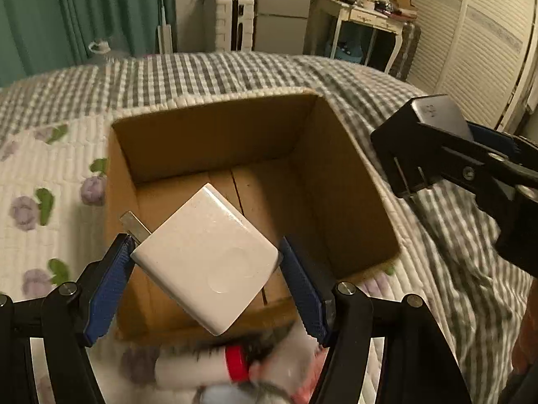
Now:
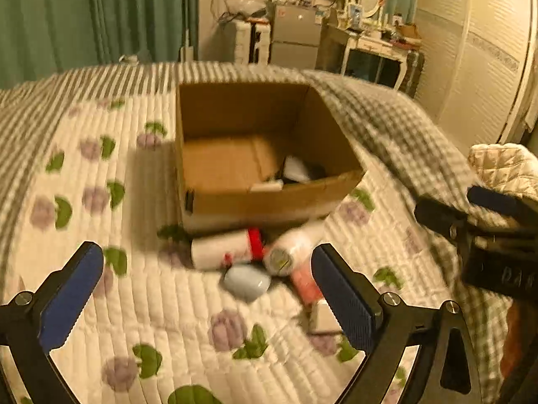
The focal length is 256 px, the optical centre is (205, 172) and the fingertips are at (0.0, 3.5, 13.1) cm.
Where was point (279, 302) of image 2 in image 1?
out of view
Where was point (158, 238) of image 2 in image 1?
[116, 342]
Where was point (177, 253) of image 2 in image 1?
[141, 366]
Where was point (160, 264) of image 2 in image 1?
[121, 381]
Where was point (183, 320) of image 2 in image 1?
out of view
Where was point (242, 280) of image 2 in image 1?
out of view
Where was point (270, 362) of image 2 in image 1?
out of view
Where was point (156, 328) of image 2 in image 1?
out of view
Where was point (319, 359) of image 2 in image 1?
out of view
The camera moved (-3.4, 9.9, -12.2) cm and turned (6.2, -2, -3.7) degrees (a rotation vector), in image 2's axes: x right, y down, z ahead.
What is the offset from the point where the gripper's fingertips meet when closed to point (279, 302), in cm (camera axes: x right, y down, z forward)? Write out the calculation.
Match in image 1: out of view, so can't triangulate
Depth by eye: about 25.4 cm
Right of the camera: about 8.4 cm
Down from the camera: about 14.7 cm
Offset = (right, down, depth) - fingertips = (8.4, 14.7, 25.4) - (0.0, 3.5, 13.1) = (8.4, 11.2, 12.3) cm
Between the fingers? no
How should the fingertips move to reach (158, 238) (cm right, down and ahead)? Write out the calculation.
Match in image 1: (116, 342)
Lens distortion: too large to triangulate
Depth by eye: about 30.5 cm
Right of the camera: about -5.8 cm
Down from the camera: about 8.2 cm
Offset = (right, down, depth) - fingertips = (-5.8, 8.2, 30.5) - (0.0, 3.5, 13.1) = (-5.8, 4.7, 17.4) cm
Between the fingers? no
